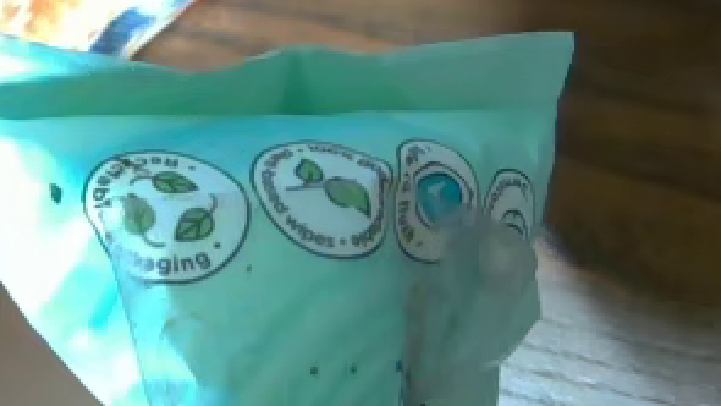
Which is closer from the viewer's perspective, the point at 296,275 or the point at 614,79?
the point at 296,275

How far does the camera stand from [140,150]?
0.262 ft

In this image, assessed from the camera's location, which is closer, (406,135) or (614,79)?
(406,135)

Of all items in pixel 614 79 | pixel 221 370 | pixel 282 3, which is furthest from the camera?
pixel 282 3

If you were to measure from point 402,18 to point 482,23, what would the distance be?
0.057 ft

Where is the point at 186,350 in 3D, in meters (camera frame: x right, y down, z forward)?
(-0.015, 0.013, 0.069)

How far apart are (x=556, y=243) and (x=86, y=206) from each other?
0.358 feet

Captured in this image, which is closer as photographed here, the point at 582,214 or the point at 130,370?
the point at 130,370

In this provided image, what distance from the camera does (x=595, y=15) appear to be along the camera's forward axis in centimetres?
15.7

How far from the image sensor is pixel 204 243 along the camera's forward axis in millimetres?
72

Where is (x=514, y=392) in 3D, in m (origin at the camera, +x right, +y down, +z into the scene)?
(0.031, 0.039, 0.168)

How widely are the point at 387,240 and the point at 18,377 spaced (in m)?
0.187

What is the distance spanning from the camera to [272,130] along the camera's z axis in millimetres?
83

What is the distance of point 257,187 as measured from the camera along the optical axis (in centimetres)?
7.6

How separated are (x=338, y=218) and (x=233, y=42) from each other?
12.3 cm

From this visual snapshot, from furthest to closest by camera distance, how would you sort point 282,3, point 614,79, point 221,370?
point 282,3 > point 614,79 > point 221,370

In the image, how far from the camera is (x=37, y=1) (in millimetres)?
174

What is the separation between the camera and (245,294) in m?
0.071

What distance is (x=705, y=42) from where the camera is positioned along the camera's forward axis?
0.493 ft

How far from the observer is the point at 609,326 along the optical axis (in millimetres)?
161

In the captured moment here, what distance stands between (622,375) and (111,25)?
12.9 centimetres

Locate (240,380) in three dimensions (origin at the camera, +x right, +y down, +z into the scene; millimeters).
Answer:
(-11, 16, 69)

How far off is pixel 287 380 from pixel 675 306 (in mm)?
108
